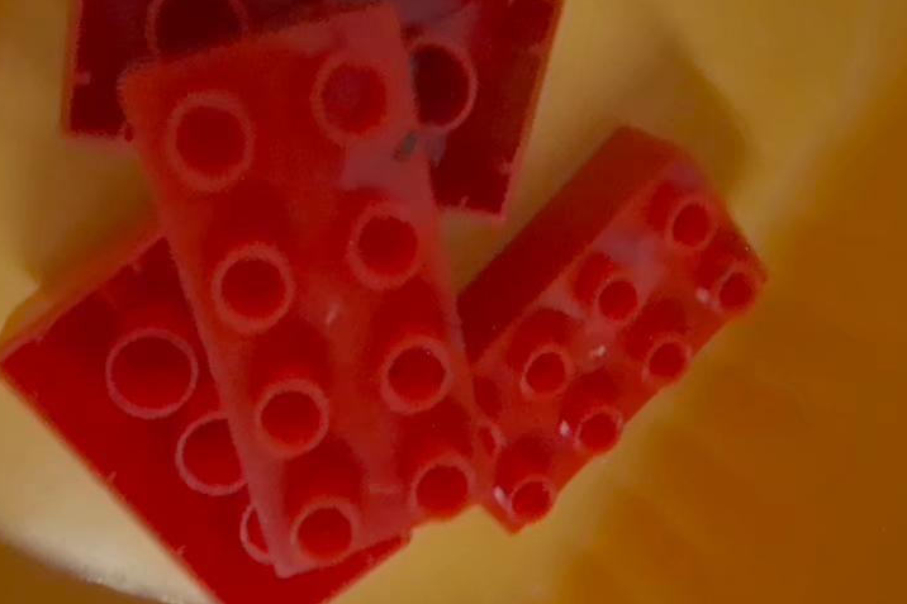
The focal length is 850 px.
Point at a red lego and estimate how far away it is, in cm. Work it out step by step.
Position in the image: (631, 271)
Endpoints: (504, 251), (651, 395)
Size in pixels = √((651 − 504)² + (395 − 251)²) = 206 px
Actual size ≈ 3.4 cm
Depth = focal length × actual size ÷ size in pixels = 850 × 3.4 ÷ 206 = 14.0 cm
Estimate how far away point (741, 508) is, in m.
0.153
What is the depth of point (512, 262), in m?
0.148
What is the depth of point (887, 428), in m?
0.137
